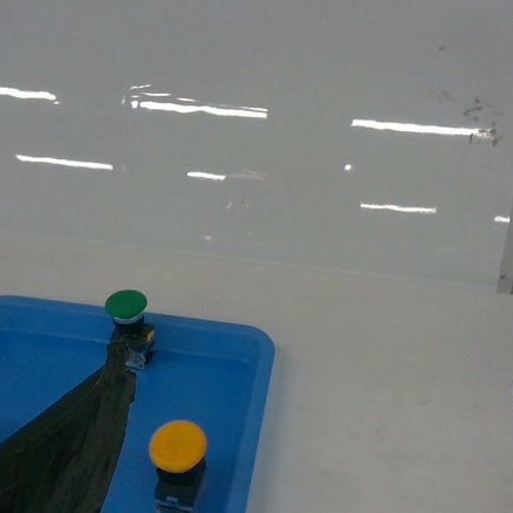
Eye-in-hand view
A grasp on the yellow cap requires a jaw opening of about 3.7 centimetres.
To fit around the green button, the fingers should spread 3.7 centimetres.
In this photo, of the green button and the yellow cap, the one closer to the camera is the yellow cap.
